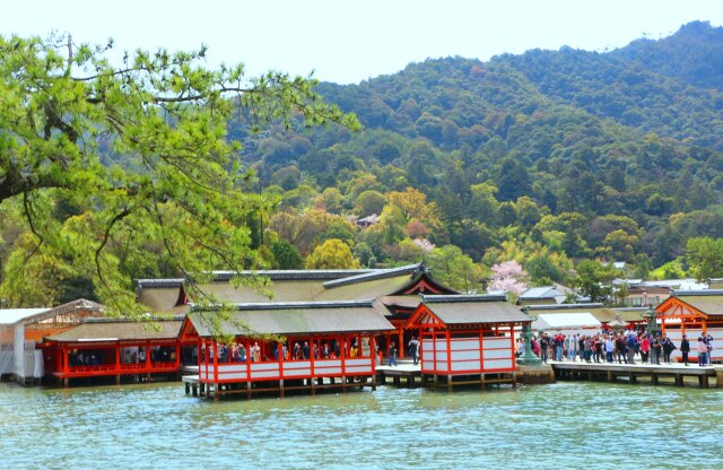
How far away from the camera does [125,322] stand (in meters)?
48.6

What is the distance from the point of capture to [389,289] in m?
53.3

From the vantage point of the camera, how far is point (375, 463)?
22.3 metres

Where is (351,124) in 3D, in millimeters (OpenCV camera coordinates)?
(-146, -1674, 15453)

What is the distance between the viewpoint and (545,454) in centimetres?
2289

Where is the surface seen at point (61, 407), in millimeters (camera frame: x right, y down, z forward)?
(-10866, 6242, 36844)

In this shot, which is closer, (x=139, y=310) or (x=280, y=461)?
(x=139, y=310)

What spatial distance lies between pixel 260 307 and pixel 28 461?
1482 cm

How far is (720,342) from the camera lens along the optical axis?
37.9 meters

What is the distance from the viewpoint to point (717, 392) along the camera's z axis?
110 feet

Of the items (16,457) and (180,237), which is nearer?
(180,237)

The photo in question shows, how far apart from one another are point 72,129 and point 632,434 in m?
16.9

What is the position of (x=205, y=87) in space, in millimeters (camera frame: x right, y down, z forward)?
(-2316, -2182, 15055)

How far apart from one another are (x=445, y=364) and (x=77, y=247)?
2463 cm

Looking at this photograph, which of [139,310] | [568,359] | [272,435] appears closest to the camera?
[139,310]

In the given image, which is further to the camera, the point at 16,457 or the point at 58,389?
the point at 58,389

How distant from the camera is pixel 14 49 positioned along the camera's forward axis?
14.4 meters

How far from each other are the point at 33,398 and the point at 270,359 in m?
10.6

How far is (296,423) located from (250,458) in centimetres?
625

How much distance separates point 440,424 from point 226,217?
14315 mm

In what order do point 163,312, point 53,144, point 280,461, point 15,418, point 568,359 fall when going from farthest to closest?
1. point 163,312
2. point 568,359
3. point 15,418
4. point 280,461
5. point 53,144

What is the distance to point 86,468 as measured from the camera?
22.6 m

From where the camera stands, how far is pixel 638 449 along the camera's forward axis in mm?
23312
